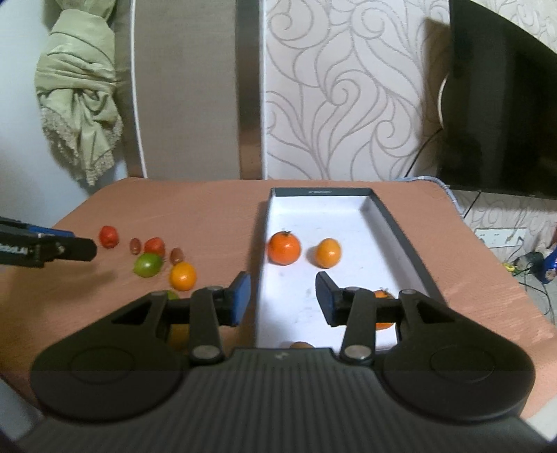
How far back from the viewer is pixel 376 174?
2.199ft

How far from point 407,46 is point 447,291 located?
0.587 m

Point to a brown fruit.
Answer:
(301,345)

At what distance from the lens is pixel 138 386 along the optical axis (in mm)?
39

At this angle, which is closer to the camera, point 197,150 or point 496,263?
point 496,263

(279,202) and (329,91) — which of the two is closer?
(279,202)

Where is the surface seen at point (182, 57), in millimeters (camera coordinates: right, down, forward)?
(-235, -370, 496)

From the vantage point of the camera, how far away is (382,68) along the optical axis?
21.14 inches

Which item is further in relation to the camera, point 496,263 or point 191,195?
point 191,195

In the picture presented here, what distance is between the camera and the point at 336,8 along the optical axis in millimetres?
468

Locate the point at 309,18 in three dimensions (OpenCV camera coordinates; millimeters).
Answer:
(65, -470, 488)

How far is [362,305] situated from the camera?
0.082 meters

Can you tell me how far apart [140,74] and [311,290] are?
0.631 meters

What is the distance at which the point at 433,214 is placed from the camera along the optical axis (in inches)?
17.25

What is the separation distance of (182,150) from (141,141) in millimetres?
126

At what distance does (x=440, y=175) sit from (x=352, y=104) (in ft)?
0.951

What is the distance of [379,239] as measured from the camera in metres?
0.354

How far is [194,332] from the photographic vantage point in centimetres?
6.4
